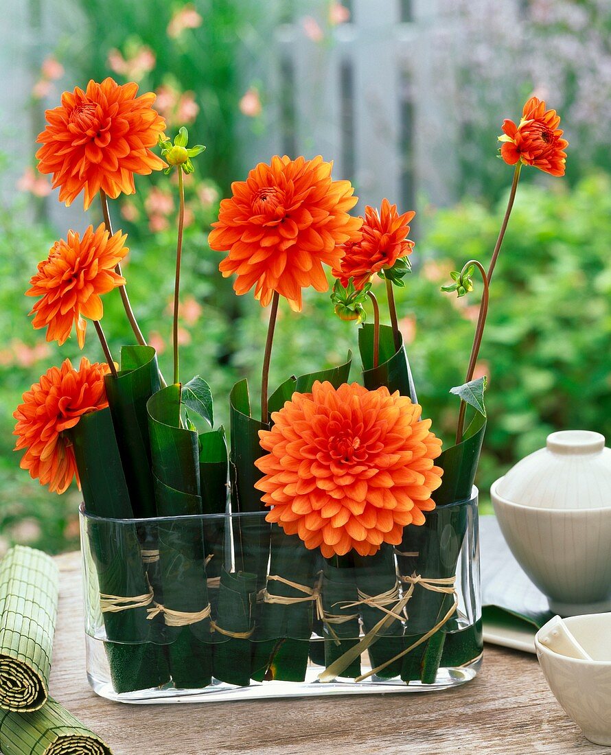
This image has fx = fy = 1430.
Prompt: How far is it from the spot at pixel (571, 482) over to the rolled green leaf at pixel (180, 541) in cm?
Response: 23.5 centimeters

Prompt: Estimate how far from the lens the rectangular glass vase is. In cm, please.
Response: 80.0 centimeters

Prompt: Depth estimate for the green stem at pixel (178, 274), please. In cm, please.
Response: 76.2 centimeters

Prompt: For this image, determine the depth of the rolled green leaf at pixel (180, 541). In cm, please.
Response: 79.4 centimeters

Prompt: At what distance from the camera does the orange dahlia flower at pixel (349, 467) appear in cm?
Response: 74.3 centimeters

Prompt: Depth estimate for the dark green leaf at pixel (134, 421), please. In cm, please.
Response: 80.7 centimeters

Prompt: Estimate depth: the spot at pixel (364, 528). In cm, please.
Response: 73.9 centimeters

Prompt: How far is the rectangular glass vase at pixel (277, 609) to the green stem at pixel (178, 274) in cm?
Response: 19.5 centimeters

